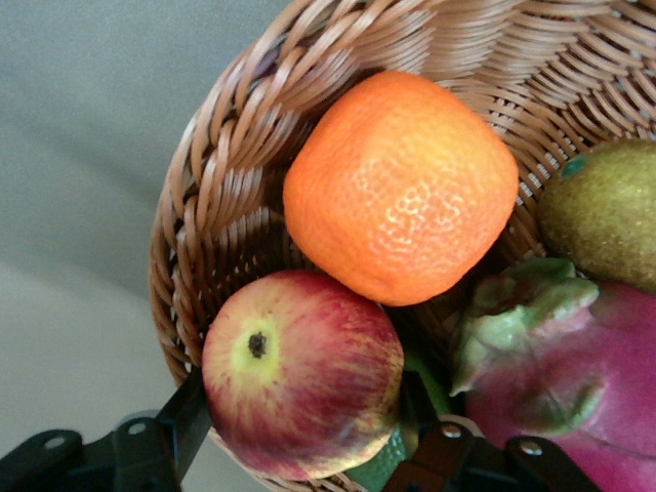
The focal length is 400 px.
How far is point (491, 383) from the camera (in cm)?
14.2
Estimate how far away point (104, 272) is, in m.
0.202
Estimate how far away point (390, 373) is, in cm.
12.9
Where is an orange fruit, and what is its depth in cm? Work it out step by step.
Pixel: (400, 185)
Opposite edges: (335, 277), (464, 105)
Apparent size = √((464 − 335)² + (277 − 105)²) = 215 px
True size ≈ 6.3 cm
Depth = focal length × true size ÷ apparent size = 400 × 6.3 ÷ 215 = 11.7 cm
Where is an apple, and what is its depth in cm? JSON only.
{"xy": [303, 374], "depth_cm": 11.7}
